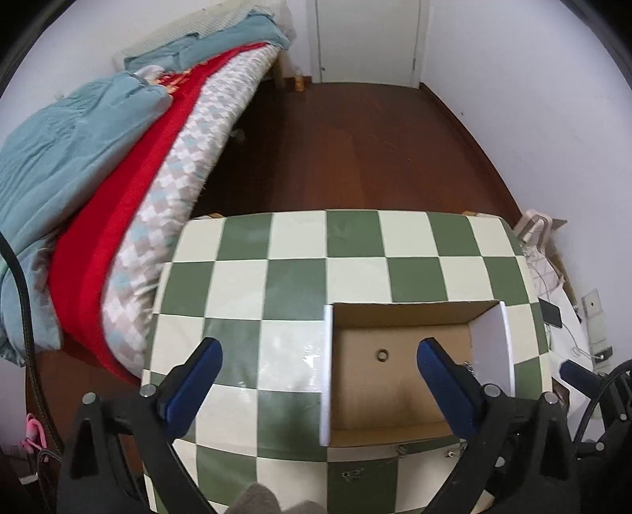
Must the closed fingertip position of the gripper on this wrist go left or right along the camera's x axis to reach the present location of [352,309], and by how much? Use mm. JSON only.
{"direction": "right", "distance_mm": 31}

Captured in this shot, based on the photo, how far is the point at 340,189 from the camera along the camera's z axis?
3.206 feet

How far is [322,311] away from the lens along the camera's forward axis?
275 millimetres

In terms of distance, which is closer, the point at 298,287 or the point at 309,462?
the point at 309,462

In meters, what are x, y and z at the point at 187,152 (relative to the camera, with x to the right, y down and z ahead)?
(-0.301, -0.266, 0.449)

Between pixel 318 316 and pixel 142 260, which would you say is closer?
pixel 318 316

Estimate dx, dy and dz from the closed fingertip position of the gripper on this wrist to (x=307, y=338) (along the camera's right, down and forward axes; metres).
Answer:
(-0.012, 0.042, 0.131)

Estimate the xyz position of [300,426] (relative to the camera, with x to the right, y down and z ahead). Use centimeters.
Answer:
(-1.9, 16.5, 21.6)

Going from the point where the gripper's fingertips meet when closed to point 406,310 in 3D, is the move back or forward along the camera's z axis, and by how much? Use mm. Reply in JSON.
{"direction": "forward", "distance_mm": 84}

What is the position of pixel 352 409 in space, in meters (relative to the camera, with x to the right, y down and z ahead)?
(0.036, 0.147, 0.221)

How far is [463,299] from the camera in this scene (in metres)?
0.270

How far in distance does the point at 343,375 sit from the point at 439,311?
11.9 centimetres

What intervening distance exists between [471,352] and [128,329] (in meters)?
0.464

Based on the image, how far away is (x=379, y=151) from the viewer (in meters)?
1.104

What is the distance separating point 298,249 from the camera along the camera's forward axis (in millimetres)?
316

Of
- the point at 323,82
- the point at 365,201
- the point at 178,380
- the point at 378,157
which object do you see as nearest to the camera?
the point at 178,380

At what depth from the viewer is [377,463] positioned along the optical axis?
0.623ft

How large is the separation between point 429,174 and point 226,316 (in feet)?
3.650

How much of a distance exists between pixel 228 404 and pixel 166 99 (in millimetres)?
820

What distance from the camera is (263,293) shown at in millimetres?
289

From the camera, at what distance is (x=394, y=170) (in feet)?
3.395

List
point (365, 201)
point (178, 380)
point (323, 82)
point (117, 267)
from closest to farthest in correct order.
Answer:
point (178, 380) < point (117, 267) < point (365, 201) < point (323, 82)

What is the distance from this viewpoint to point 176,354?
9.97 inches

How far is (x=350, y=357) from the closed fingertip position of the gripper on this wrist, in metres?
0.136

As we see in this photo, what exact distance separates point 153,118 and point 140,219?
0.385 m

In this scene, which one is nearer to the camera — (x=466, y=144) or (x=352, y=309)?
(x=352, y=309)

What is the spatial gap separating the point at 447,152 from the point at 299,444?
1.453 meters
